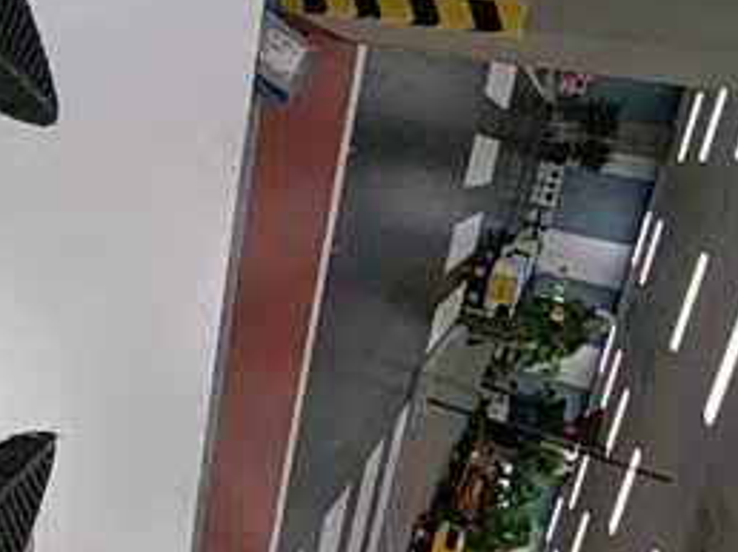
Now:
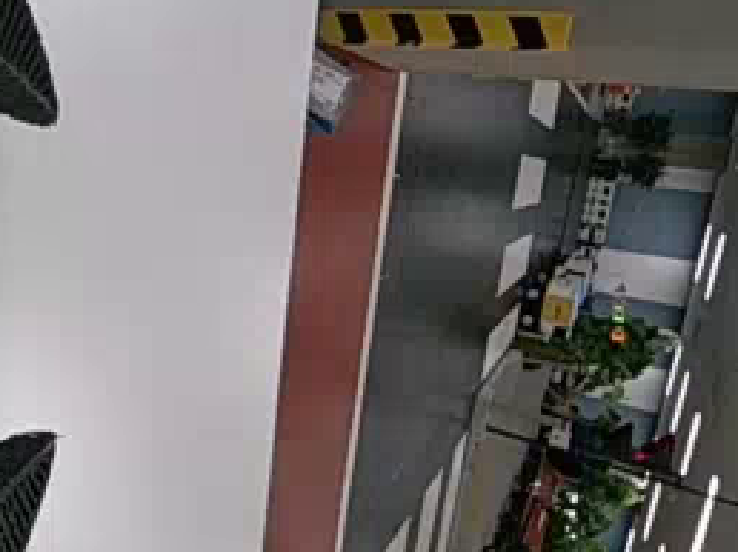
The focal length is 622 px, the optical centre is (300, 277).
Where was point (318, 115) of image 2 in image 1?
[273, 85]
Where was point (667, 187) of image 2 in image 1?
[612, 173]
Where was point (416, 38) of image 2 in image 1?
[375, 13]
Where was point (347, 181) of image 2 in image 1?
[301, 153]
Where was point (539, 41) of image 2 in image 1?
[495, 24]
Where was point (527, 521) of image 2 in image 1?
[463, 489]
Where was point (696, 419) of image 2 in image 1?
[624, 395]
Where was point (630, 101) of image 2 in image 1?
[583, 87]
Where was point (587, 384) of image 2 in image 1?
[526, 361]
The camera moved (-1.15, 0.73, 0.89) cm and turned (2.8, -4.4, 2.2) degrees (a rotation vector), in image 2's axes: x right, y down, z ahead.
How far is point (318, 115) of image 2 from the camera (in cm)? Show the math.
In image 1: (273, 85)
Lens distortion: small
Corrected for the turn = (273, 85) rotated by (-2.8, 4.4, -2.2) degrees = (314, 118)
Shift in x = 314 - 318 = -4 px, too small to triangulate
Depth by eye ≈ 203.2 cm
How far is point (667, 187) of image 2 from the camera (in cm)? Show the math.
In image 1: (612, 173)
Lens distortion: small
Corrected for the turn = (612, 173) rotated by (-2.8, 4.4, -2.2) degrees = (668, 187)
Shift in x = 668 - 667 = 1 px, too small to triangulate
Depth by eye ≈ 1299.3 cm
